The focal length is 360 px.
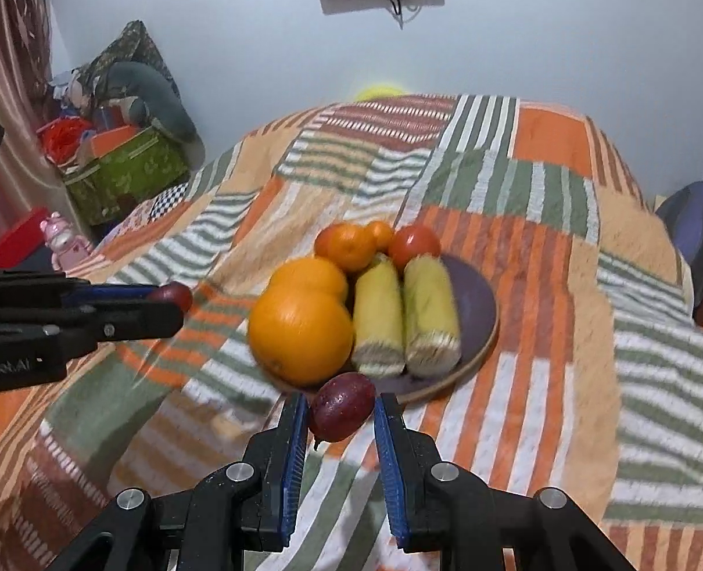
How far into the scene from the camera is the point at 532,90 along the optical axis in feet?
3.19

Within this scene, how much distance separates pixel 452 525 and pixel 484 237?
318mm

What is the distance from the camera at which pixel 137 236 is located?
0.47m

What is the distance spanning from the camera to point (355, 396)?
4.59 inches

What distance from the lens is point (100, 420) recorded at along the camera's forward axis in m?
0.24

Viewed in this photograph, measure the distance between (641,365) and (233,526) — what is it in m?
0.27

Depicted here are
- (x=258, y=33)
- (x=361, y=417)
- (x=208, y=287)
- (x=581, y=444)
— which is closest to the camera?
(x=361, y=417)

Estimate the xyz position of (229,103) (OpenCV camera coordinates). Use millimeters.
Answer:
(-507, -790, 1331)

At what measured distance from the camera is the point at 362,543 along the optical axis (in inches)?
5.89

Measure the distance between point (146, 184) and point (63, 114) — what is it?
743mm

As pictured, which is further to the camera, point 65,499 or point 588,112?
point 588,112

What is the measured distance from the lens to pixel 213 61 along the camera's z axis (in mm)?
1202

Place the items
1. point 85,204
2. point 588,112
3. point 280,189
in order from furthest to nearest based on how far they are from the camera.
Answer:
point 85,204, point 588,112, point 280,189

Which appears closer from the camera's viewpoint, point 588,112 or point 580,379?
point 580,379

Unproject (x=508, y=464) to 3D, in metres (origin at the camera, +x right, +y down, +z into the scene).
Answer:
(0.089, 0.097, 0.168)

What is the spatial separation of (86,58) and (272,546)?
223.9 centimetres

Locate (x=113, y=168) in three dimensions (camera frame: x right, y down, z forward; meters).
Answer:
(-0.950, -0.501, 1.170)

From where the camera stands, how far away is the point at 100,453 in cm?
21.1

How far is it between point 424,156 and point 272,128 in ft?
0.83

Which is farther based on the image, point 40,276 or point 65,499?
point 65,499

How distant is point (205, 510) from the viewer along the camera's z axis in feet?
0.19

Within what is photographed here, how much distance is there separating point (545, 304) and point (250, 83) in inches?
55.73

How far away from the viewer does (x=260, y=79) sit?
1229mm
